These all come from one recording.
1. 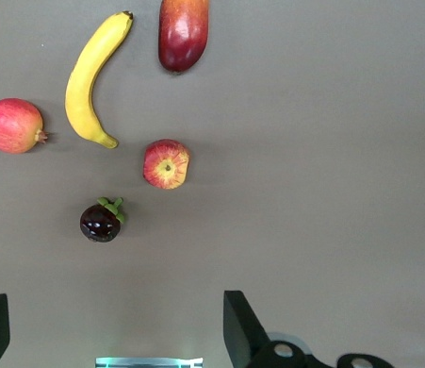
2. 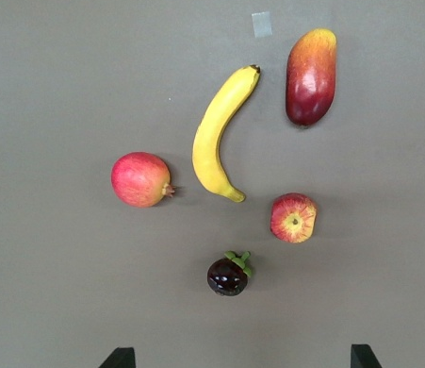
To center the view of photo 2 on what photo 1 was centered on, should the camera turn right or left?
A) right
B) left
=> A
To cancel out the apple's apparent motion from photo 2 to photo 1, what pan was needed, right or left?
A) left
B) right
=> A
